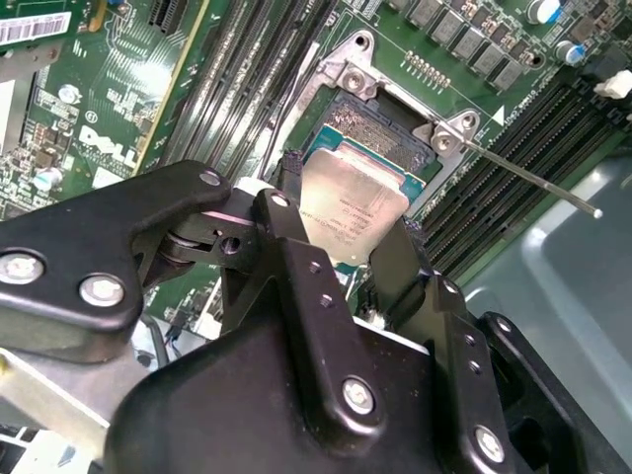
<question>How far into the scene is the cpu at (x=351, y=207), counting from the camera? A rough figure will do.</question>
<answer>147 mm</answer>
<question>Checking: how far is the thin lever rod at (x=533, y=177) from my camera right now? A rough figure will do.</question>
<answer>125 mm</answer>
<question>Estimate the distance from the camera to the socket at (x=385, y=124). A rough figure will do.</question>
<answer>165 mm</answer>
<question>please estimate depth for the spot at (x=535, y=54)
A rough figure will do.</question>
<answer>151 mm</answer>
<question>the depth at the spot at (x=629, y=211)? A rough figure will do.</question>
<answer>157 mm</answer>
